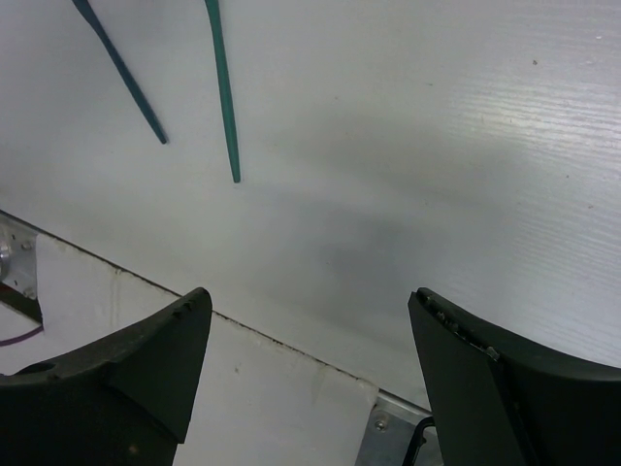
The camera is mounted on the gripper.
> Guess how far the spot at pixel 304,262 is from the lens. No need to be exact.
That's 0.29m.
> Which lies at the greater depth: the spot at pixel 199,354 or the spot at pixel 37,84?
The spot at pixel 37,84 is deeper.
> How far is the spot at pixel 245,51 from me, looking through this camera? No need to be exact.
Roughly 0.28m.
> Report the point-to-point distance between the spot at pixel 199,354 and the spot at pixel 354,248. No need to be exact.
I'd say 0.16m.
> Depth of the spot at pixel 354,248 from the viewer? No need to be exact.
Estimated at 0.27m.
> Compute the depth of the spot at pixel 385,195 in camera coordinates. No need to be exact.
0.25m, roughly.
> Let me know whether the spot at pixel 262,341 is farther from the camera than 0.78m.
No
